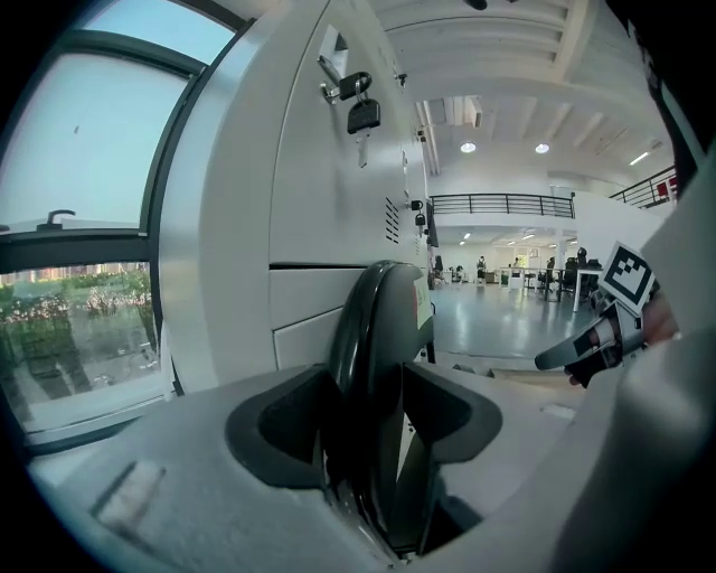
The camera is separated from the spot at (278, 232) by 0.072 meters.
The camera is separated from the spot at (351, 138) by 0.124 meters.
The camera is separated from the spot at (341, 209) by 0.118 meters.
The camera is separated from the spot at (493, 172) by 5.005 meters.
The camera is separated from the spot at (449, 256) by 6.786 meters.
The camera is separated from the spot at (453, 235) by 6.516 meters.
